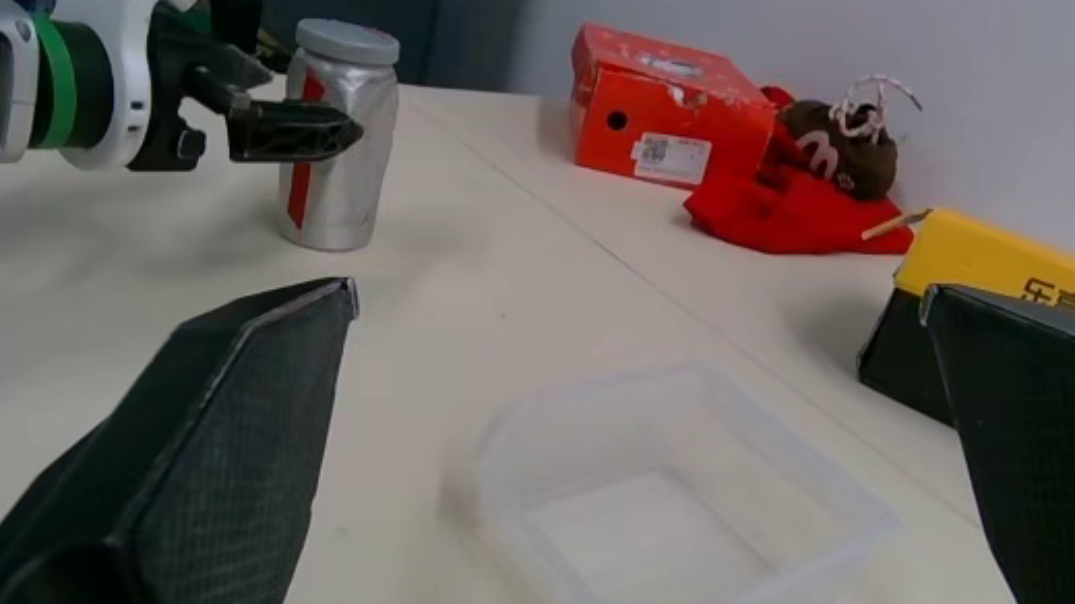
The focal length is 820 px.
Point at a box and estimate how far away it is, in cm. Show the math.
Pixel: (666, 114)
Opposite edges: (573, 91), (770, 138)
Size in the image = √((770 − 573)² + (138 − 91)²) = 203 px
True size ≈ 17.6 cm
Depth = focal length × true size / size in the image = 820 × 17.6 / 203 = 71.1 cm
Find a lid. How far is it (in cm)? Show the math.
Pixel: (346, 42)
Opposite edges: (299, 31), (397, 54)
Size in the image = √((397 − 299)² + (54 − 31)²) = 101 px
True size ≈ 4.8 cm
Depth = focal length × true size / size in the image = 820 × 4.8 / 101 = 39.0 cm
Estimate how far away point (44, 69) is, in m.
0.298
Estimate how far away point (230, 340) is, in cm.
7.2
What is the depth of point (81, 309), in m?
0.334
